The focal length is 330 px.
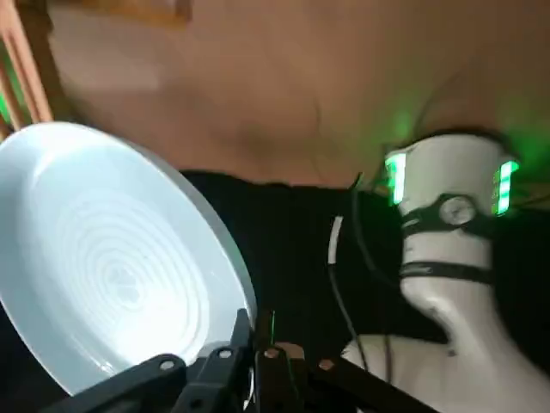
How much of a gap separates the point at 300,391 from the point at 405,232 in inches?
17.56

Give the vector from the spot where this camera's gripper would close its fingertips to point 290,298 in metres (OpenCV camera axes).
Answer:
(0.038, 0.137, 0.554)

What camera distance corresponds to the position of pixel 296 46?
383 mm

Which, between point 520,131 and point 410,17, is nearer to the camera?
point 410,17

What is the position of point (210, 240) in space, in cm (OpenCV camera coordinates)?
(-2.8, 1.4, 14.4)

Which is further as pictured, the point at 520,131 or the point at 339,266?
the point at 339,266

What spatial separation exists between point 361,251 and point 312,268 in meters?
0.109

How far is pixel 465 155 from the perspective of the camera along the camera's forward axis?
0.452m

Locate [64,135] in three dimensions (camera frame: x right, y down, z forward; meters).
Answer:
(-0.097, -0.033, 0.150)

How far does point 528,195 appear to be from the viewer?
59.7cm

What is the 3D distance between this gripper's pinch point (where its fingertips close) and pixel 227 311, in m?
0.016

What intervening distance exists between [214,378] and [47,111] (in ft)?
0.775

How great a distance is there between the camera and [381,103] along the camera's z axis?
0.447m

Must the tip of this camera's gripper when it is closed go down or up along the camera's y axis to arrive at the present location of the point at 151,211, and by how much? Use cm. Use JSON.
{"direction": "up", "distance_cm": 5.3}

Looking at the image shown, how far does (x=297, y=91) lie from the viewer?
458mm

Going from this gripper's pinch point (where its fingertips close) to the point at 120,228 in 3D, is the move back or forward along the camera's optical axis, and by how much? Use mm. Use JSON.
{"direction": "forward", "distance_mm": 19}

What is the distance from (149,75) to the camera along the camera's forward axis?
485 millimetres

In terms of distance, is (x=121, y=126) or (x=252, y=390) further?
(x=121, y=126)

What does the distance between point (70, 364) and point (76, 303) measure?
0.037 meters

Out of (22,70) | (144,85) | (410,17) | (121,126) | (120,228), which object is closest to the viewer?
(120,228)

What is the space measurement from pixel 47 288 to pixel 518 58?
1.511 feet

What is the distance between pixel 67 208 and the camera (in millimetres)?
181

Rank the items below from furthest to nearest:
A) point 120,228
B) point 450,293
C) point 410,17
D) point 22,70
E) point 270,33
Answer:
point 450,293
point 270,33
point 410,17
point 22,70
point 120,228

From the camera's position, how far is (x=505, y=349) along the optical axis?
367 millimetres

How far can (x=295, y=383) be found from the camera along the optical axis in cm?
9.1

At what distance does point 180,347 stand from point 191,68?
0.384 m

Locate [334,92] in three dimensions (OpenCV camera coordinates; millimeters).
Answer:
(78, -155, 445)
